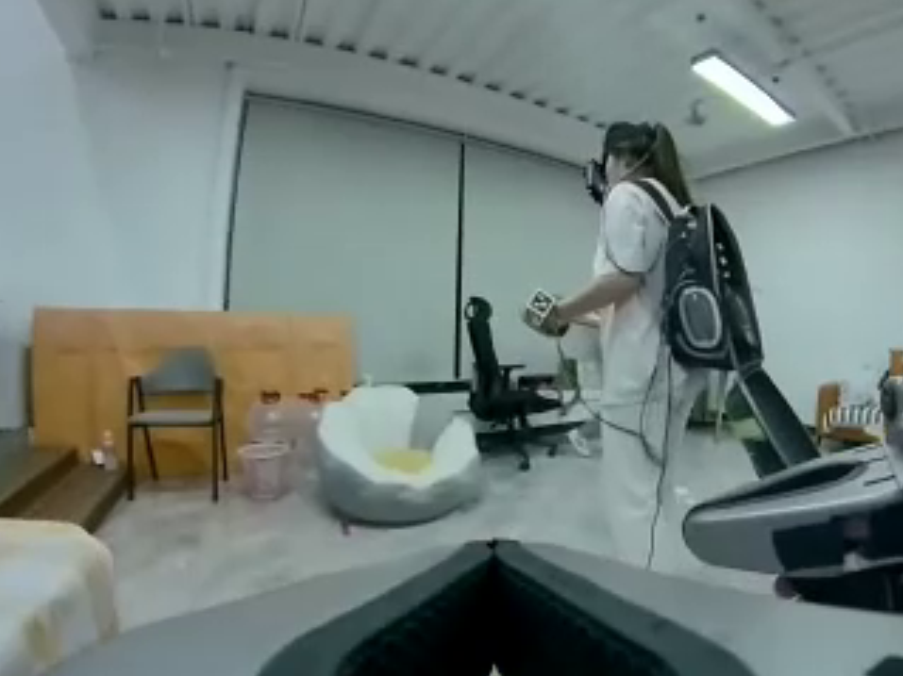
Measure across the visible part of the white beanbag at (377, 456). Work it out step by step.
Physical size ≈ 78.7 cm
Opposite edges: (317, 463), (475, 445)
Size in pixels = √((475 - 317)² + (463 - 445)²) = 159 px
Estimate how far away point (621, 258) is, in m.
1.119
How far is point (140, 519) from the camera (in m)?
1.569
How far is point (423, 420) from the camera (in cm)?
241.0
